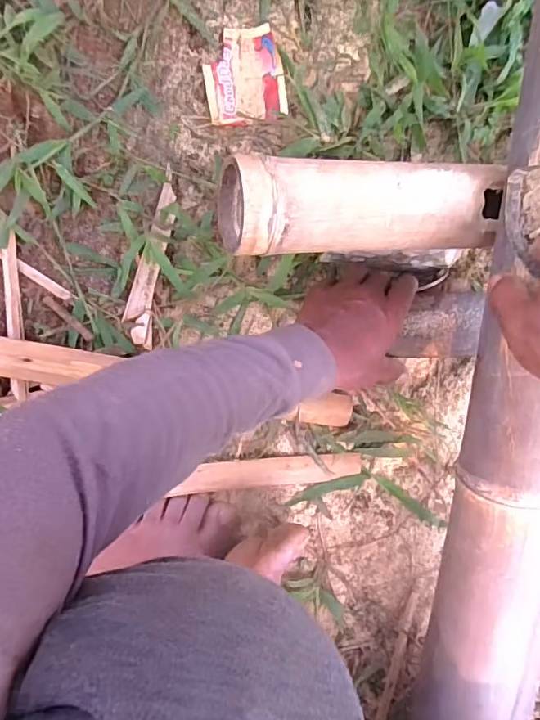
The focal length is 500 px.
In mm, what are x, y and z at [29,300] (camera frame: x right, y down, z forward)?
(-225, -56, 473)

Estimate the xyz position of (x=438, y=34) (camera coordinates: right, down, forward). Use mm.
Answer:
(172, -332, 515)

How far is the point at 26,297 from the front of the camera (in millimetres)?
472

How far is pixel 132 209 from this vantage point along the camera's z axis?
0.47 metres

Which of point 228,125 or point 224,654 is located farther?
point 228,125

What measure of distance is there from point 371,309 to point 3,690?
1.180ft

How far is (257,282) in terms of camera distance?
20.29 inches

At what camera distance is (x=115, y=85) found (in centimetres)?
47.2

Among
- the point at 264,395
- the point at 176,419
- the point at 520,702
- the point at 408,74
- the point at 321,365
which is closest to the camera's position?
the point at 176,419

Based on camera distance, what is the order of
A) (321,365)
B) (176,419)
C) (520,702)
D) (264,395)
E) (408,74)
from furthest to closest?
(408,74) > (520,702) > (321,365) > (264,395) > (176,419)

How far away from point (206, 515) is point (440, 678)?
25.5cm

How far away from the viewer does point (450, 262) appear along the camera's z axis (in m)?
0.51

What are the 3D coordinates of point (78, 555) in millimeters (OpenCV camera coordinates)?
(-79, 80, 207)

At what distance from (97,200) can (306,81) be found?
236mm

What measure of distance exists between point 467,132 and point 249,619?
53.2cm

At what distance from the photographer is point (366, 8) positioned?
0.50 m

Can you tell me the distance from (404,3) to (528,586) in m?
0.56

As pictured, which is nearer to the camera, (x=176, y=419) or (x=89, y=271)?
(x=176, y=419)

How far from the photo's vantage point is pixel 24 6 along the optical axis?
449mm

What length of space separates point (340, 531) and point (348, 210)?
337 mm

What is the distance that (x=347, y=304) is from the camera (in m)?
0.44

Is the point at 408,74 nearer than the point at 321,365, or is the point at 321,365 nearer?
the point at 321,365

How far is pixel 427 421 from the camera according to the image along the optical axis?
1.740 feet
